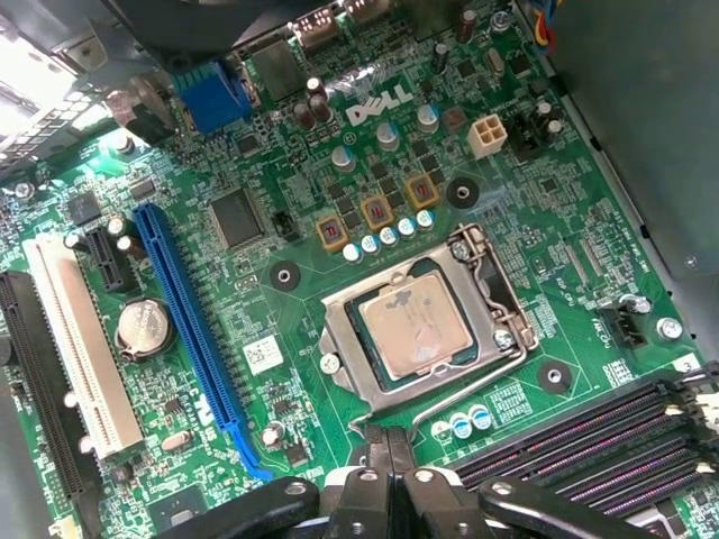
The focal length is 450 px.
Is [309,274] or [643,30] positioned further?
[309,274]

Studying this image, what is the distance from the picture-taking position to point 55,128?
0.539ft

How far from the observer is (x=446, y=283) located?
0.531ft

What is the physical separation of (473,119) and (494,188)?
1.12 inches

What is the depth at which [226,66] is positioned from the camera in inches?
6.52

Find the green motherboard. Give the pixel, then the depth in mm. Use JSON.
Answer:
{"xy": [292, 243], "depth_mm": 174}

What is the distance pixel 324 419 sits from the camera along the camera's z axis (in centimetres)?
16.6

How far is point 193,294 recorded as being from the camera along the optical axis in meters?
0.172

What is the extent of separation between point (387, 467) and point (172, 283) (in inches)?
4.05

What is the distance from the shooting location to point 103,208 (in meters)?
0.182

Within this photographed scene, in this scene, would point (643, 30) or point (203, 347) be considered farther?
point (203, 347)

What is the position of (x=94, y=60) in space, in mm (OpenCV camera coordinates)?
(-89, -72, 147)

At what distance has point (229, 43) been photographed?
0.125 meters

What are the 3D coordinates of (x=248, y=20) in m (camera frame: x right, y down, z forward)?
(-0.031, -0.072, 0.125)

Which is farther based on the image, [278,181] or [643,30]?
[278,181]

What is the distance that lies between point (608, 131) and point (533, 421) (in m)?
0.113

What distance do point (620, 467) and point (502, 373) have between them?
50 millimetres

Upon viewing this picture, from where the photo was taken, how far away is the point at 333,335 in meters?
0.166
